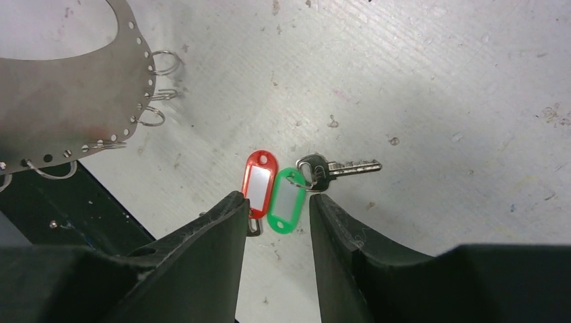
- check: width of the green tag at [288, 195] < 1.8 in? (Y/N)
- Y.
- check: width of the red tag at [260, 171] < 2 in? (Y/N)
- Y.
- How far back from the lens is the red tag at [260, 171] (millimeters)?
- 202 mm.
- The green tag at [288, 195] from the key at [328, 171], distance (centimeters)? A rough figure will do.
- 3 cm.
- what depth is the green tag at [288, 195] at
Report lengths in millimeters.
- 200 mm.
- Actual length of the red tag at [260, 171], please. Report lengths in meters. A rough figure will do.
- 0.05 m.
